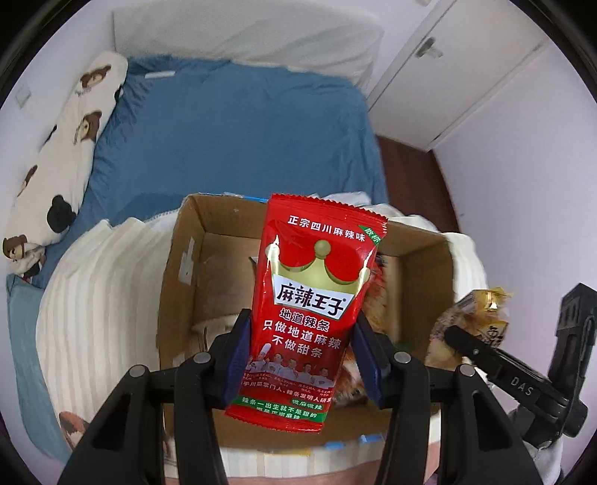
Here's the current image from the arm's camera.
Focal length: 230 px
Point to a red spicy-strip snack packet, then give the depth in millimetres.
(313, 298), 103 millimetres
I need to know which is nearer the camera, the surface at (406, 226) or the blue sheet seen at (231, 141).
the surface at (406, 226)
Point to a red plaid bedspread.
This photo doesn't show any red plaid bedspread.
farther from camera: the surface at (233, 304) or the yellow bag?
the surface at (233, 304)
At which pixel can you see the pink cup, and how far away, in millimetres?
I can't spot any pink cup.
